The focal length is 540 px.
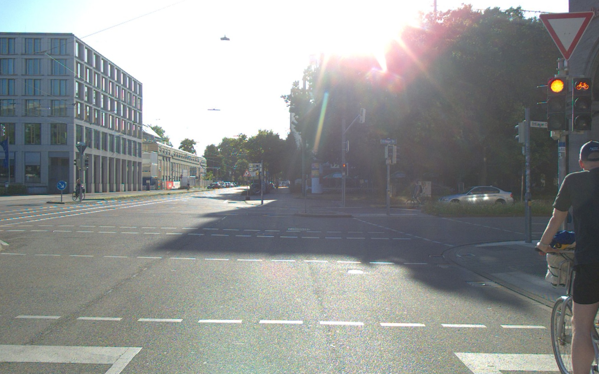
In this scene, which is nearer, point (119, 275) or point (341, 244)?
point (119, 275)

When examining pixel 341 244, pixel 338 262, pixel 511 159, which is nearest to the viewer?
pixel 338 262

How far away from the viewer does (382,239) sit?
51.9 ft

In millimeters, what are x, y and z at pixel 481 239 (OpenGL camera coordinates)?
(5460, -1497, -16158)

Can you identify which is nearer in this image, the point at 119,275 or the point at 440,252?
the point at 119,275

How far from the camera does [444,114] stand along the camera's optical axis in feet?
139

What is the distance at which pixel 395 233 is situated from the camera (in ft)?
58.0

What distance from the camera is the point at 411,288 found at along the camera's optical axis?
8.54m

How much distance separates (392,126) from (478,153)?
452 inches

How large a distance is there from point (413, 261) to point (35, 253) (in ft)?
26.5

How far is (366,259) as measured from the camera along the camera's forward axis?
11783mm

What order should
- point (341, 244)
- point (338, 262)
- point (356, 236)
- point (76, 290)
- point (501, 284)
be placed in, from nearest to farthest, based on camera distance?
1. point (76, 290)
2. point (501, 284)
3. point (338, 262)
4. point (341, 244)
5. point (356, 236)

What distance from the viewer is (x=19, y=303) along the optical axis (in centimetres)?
687

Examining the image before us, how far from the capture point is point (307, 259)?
38.2ft

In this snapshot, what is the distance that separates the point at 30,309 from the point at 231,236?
9.63 meters

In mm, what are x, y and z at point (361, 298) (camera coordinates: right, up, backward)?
(877, -1505, -7656)

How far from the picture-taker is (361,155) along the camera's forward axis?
44.8 m

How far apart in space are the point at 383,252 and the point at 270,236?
437 centimetres

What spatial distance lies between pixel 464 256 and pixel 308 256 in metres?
3.54

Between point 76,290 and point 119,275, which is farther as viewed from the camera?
point 119,275

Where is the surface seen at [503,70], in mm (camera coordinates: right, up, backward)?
(15826, 8642, -41725)

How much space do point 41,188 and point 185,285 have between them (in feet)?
259

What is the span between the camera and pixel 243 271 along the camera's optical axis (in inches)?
379
